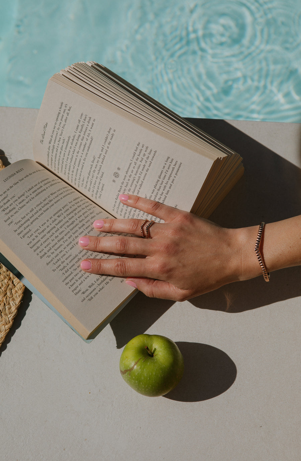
- How far should the jaws open to grab the green apple? Roughly is fine. Write numbers in words.
- Seven centimetres.
- Based on this photo, what's the distance between the green apple at [151, 365] and the gold bracelet at [259, 254]? Roughly is fine. Write numbers in words.
- Sixteen centimetres.
- How big is the gold bracelet along its longest side? Roughly is fine. Write numbers in words.
- Six centimetres.
